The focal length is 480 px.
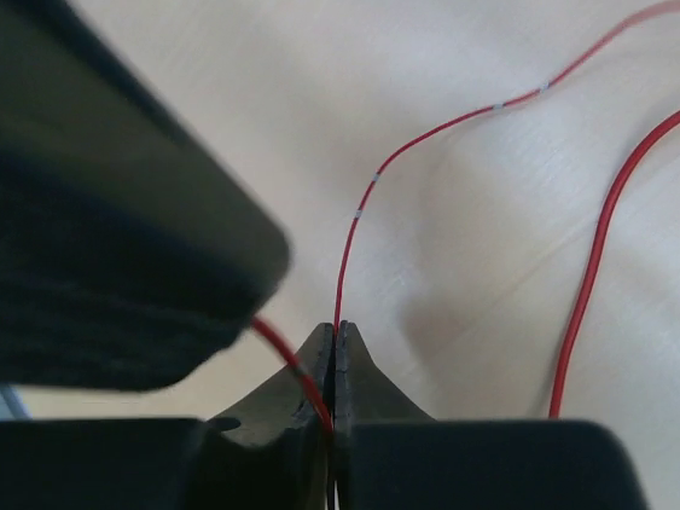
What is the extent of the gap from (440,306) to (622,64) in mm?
98

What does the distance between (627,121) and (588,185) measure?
0.022 metres

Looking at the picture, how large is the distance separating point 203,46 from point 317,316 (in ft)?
0.432

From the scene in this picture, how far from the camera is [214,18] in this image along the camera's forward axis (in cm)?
21.6

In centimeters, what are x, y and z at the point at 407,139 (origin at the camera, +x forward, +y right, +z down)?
(17.8, 2.5, -4.3)

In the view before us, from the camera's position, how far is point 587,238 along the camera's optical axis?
15.3cm

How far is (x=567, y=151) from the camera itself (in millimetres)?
155

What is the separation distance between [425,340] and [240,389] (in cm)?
8.9

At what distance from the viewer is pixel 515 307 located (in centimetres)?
16.2

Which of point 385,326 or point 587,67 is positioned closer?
point 587,67

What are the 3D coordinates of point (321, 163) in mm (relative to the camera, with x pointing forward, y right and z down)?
(194, -7, -36)

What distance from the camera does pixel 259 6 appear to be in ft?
0.675

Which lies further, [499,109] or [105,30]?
[105,30]

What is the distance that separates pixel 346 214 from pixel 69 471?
0.162m

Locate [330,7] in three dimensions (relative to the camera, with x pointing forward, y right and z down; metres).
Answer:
(0.191, -0.004, -0.098)

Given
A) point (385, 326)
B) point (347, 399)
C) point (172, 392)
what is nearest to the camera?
point (347, 399)

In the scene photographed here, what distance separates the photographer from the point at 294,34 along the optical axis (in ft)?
0.651

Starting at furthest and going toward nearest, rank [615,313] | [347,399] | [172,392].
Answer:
[172,392] → [615,313] → [347,399]

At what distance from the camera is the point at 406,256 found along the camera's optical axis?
17.9cm

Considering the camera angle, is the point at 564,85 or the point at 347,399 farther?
the point at 564,85

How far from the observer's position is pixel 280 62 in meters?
0.201

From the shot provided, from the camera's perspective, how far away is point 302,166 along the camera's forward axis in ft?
0.648

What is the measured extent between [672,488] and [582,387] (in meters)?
0.039
